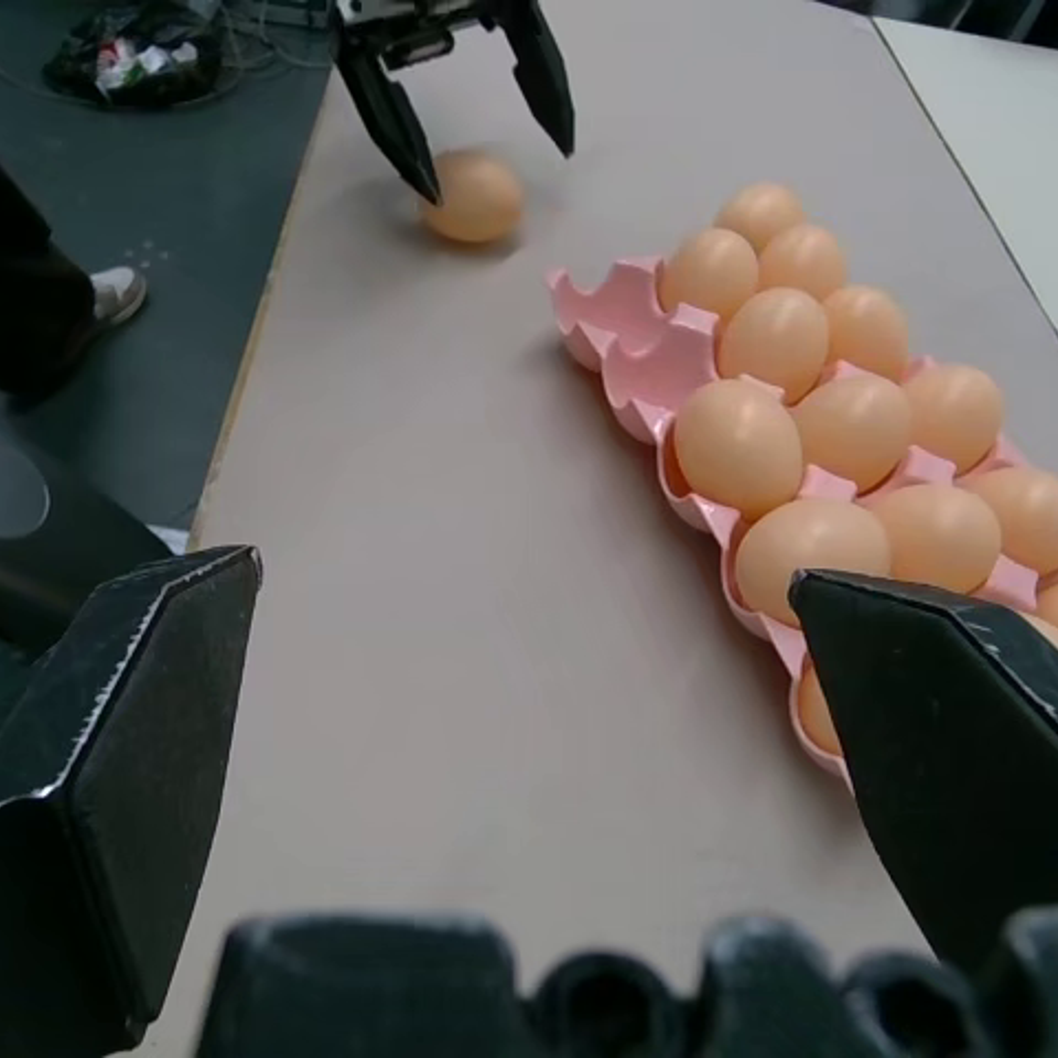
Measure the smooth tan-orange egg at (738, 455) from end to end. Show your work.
Real span ≈ 4.3 cm
Endpoints: (738, 382), (738, 508)
Span in pixels = 508 - 382 = 126 px
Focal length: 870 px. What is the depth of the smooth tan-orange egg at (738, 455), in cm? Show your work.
Distance from the camera = focal length × real span / span in pixels = 870 × 4.3 / 126 = 29.7 cm
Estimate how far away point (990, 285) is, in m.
0.46
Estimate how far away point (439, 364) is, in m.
0.35
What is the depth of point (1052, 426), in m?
0.39
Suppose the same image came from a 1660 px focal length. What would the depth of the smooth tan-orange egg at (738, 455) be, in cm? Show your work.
Distance from the camera = focal length × real span / span in pixels = 1660 × 4.3 / 126 = 56.7 cm
